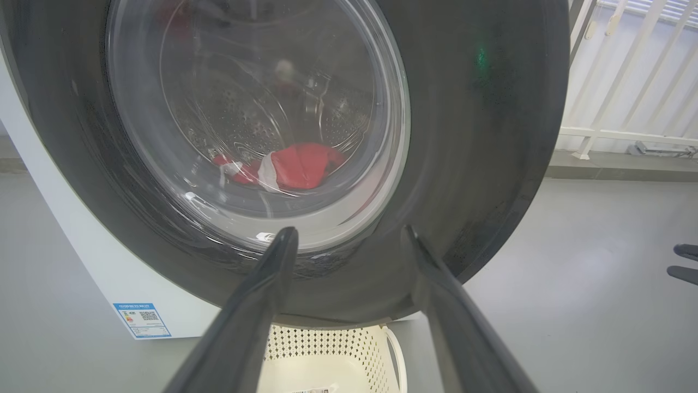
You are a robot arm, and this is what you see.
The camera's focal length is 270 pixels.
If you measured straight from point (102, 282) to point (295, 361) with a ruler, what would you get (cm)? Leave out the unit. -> 36.5
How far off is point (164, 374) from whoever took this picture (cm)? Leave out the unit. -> 48.9
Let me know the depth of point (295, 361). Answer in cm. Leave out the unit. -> 50.8
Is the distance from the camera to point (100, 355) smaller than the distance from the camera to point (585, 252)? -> yes
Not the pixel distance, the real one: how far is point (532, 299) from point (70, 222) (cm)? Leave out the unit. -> 94.7
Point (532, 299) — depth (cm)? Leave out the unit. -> 66.8
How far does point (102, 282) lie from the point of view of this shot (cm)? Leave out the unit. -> 41.9
